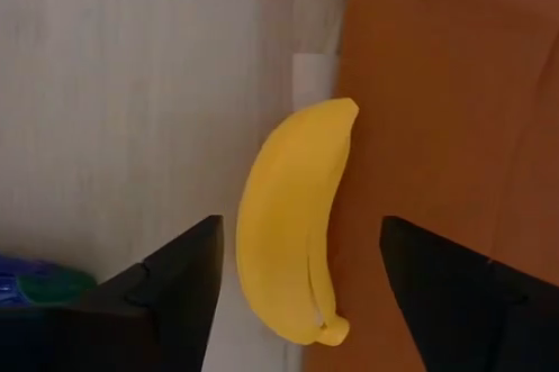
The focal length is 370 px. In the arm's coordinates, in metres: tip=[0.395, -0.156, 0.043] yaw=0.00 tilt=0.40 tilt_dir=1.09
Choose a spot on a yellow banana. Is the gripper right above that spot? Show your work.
Yellow banana: at (297, 170)
Where the gripper would land: (292, 229)
Gap right in the picture ≈ 0.002 m
Gap up in the picture ≈ 0.020 m
Picture right, in the arm's axes = (cos(yaw), sin(yaw)) = (cos(0.00), sin(0.00)) = (1.000, 0.000)
Picture up, in the arm's axes = (-sin(yaw), cos(yaw)) = (0.000, 1.000)
Move = gap right × picture right + gap up × picture up = 0.002 × (1.000, 0.000) + 0.020 × (0.000, 1.000) = (0.002, 0.020) m
Goal = tip + move = (0.395, -0.156) + (0.002, 0.020) = (0.397, -0.136) m
Length of the move = √(0.002² + 0.020²) = 0.02010 m
Lined up (within 0.02 m)? 0.02010 ≥ 0.02, so no
